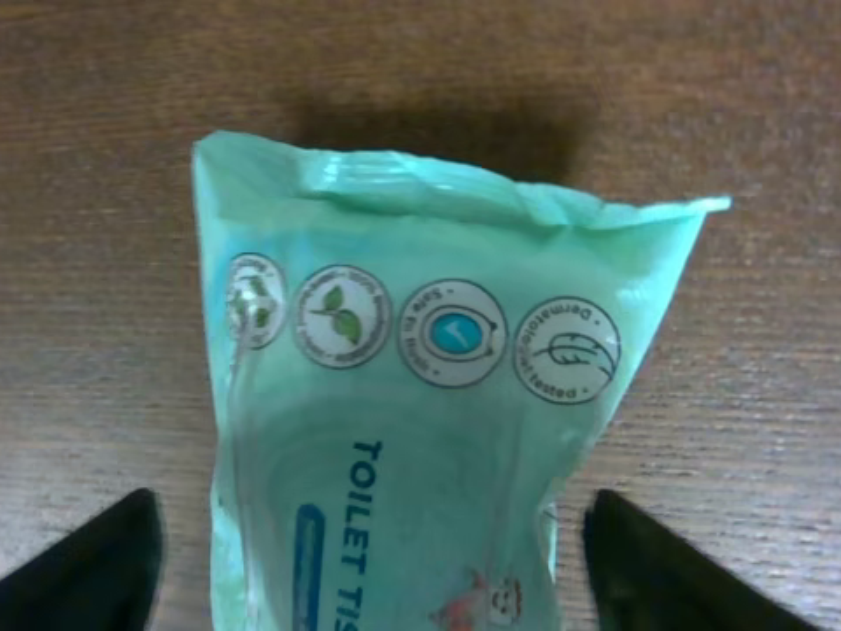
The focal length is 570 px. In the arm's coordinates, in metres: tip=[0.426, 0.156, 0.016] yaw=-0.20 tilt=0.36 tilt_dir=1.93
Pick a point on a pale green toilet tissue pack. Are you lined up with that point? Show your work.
Pale green toilet tissue pack: pixel (437, 297)
Spot straight below the gripper: (363, 522)
Gap right in the image ~ 0.012 m
Gap up in the image ~ 0.039 m
Image right, in the arm's axes = (cos(yaw), sin(yaw)) = (cos(-0.20), sin(-0.20)) = (0.980, -0.199)
Image up, in the arm's axes = (-sin(yaw), cos(yaw)) = (0.199, 0.980)
Move = gap right * image right + gap up * image up = 0.012 * (0.980, -0.199) + 0.039 * (0.199, 0.980) = (0.020, 0.036) m
Target = tip + move = (0.426, 0.156) + (0.020, 0.036) = (0.446, 0.192) m
Distance to move = sqrt(0.020**2 + 0.036**2) = 0.041 m
Lined up (within 0.02 m)? 0.041 >= 0.02, so no
